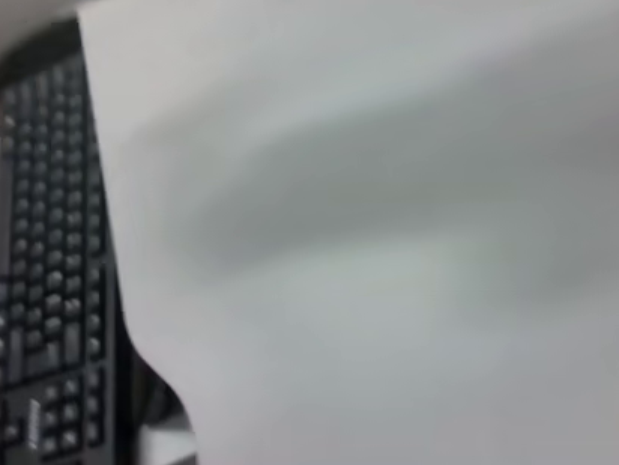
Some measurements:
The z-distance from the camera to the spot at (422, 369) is 0.321 meters.
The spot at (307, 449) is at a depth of 0.335 meters.
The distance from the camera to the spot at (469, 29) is 0.367 meters.
